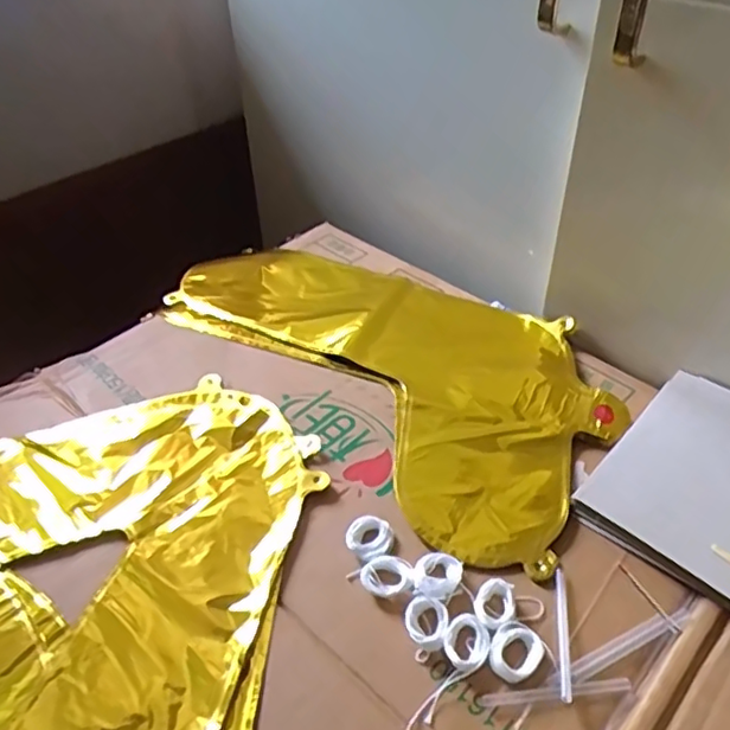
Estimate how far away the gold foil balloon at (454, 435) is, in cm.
56.2
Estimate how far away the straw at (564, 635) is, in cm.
38.7
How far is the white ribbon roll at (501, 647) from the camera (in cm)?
37.6
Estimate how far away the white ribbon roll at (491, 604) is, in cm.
39.6
